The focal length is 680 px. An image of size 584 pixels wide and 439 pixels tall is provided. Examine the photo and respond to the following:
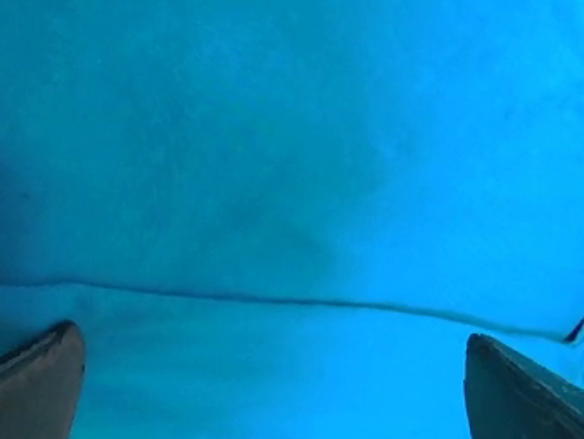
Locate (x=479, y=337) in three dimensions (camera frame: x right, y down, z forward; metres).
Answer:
(0.039, 0.025, 0.139)

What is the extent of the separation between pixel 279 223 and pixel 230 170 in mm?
25

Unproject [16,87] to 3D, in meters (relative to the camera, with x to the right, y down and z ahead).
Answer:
(-0.047, -0.023, 0.118)

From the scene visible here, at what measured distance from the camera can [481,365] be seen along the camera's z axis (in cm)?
13.2

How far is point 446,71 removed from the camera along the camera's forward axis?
0.19m

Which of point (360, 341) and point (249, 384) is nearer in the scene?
point (249, 384)

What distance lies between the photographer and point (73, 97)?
12.6 centimetres

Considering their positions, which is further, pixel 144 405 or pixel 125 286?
pixel 144 405

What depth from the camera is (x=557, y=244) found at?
288 mm

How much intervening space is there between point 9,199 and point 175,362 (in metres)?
0.07

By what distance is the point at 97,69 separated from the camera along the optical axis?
126mm

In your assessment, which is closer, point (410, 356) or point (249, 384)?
point (249, 384)

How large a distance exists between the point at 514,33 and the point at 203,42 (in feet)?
0.34

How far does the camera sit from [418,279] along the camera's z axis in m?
0.23

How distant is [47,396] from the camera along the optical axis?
0.13 meters

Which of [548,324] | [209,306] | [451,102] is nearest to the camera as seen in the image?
[209,306]

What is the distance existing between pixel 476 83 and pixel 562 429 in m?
0.13

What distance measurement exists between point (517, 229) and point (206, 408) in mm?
139

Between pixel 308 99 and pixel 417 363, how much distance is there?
135 millimetres

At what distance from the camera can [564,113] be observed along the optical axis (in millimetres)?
235

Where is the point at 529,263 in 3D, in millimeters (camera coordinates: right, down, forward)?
(99, 19, 281)

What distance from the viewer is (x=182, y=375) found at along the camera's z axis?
7.05 inches

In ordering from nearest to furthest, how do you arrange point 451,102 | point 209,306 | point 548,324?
point 209,306 → point 451,102 → point 548,324
